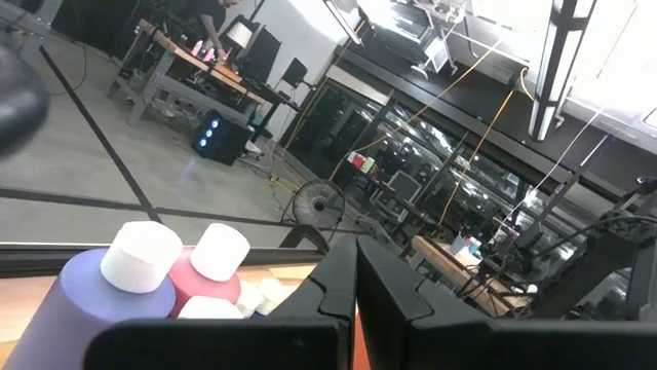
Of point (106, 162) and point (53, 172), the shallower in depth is point (53, 172).
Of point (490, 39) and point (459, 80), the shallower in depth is point (490, 39).
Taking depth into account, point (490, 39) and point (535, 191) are six feet apart.
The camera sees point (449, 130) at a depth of fifteen feet.
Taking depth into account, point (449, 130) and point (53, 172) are fourteen feet apart.
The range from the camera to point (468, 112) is fourteen feet.
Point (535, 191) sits thirteen feet from the camera.
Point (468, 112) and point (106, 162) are thirteen feet apart.
